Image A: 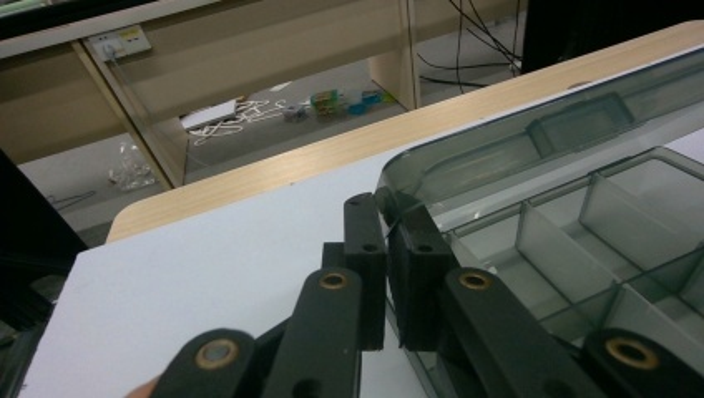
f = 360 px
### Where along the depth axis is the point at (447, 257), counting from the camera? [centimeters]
7.6

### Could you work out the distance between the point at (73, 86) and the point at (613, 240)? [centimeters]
157.0

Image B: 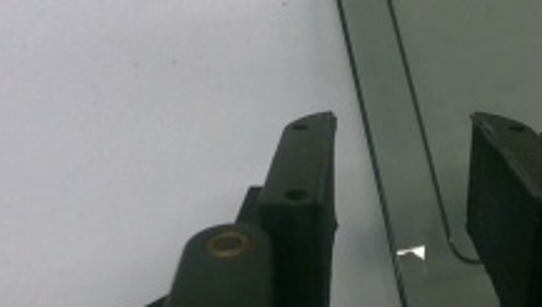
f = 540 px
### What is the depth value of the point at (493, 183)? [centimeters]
8.4

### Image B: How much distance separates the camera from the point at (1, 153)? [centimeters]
15.5

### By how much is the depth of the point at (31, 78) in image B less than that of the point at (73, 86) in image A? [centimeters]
107.9

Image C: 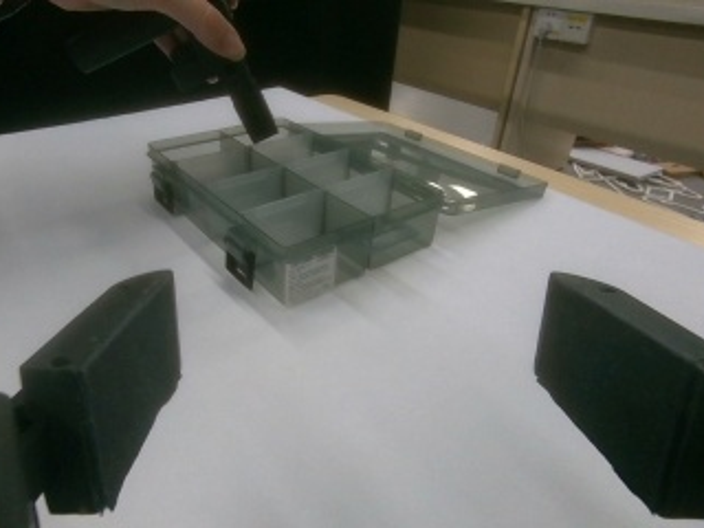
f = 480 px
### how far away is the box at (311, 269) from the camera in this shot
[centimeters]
26.7

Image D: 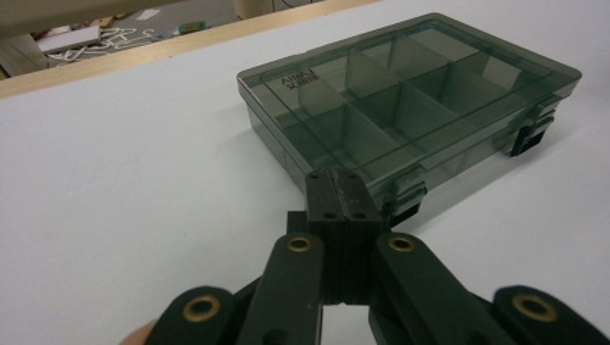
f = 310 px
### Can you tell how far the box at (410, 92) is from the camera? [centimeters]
21.4

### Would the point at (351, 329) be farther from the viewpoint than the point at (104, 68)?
Nope

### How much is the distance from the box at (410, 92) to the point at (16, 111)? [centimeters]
33.8

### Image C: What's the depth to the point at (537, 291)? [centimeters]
30.7

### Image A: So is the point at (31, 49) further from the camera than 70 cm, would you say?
Yep

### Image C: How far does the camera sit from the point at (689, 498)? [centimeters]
7.6

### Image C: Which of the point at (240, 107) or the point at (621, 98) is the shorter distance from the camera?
point at (240, 107)

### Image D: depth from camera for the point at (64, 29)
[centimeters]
190.4

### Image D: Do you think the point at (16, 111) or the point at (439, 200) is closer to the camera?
point at (439, 200)

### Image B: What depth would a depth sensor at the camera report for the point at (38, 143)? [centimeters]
15.4

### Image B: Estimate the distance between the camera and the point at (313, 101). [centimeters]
14.4

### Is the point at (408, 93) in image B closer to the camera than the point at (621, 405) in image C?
Nope

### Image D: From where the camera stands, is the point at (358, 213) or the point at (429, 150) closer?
point at (358, 213)

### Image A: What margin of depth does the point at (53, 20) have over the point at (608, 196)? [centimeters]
90.2

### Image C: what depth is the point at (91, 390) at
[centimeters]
6.1

